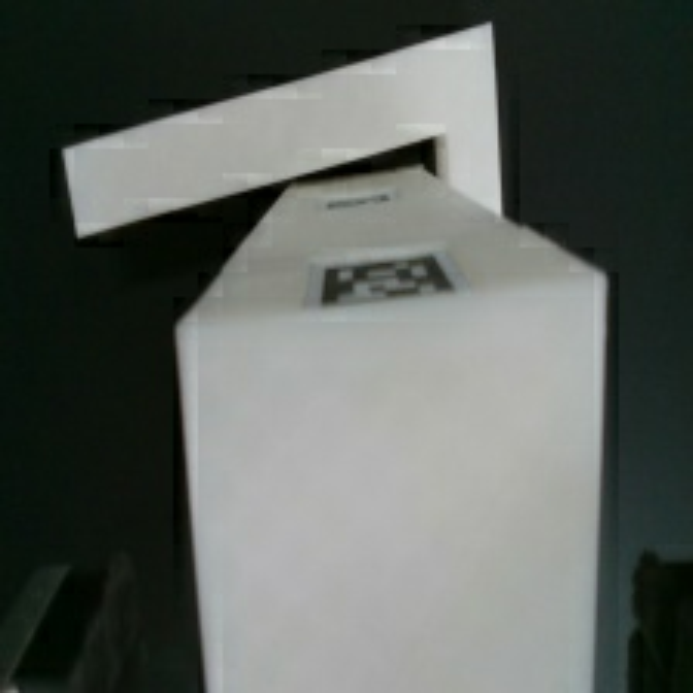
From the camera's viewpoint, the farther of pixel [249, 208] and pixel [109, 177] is pixel [249, 208].
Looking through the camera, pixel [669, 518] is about 9.8 inches away.
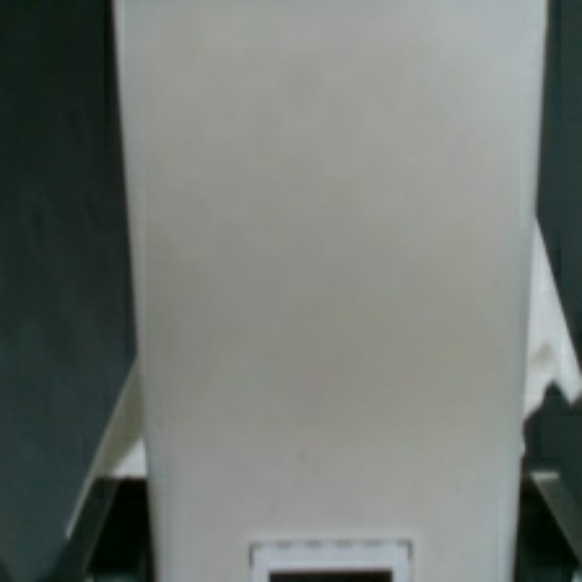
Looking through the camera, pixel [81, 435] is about 9.9 inches away.
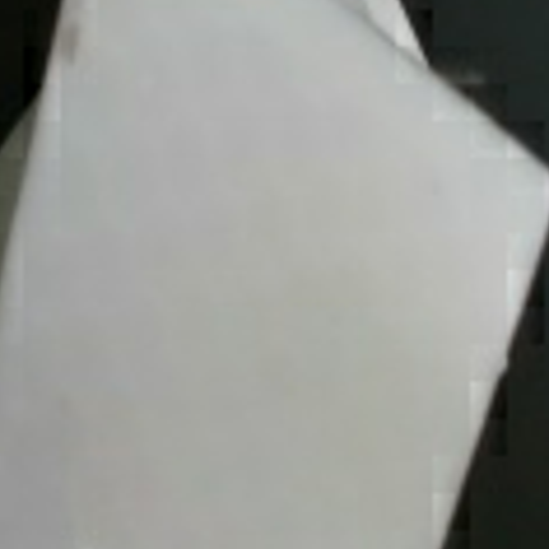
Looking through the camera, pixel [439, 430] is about 3.7 inches away.
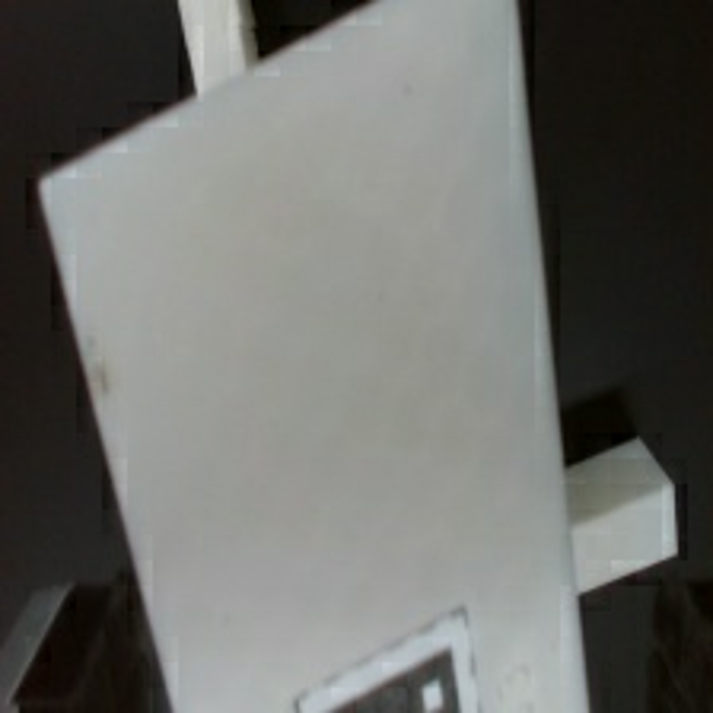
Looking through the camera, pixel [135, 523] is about 2.6 inches away.
